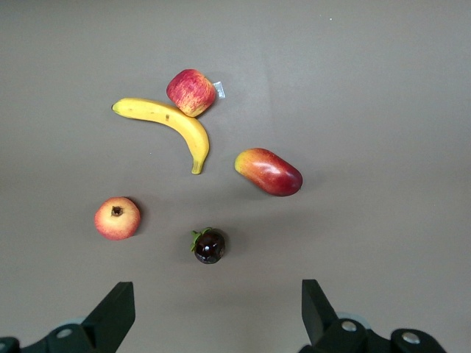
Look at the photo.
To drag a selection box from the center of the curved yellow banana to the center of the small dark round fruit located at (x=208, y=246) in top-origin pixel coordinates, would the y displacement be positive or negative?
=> positive
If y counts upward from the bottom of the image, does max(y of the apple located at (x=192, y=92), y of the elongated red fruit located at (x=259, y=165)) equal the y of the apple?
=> yes
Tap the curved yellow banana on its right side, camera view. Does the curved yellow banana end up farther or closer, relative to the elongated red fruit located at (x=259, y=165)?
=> farther
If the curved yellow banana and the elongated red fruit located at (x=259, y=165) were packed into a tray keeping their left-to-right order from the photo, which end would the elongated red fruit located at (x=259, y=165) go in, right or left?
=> right
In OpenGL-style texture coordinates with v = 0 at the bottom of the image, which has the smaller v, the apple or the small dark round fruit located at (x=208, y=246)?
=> the small dark round fruit
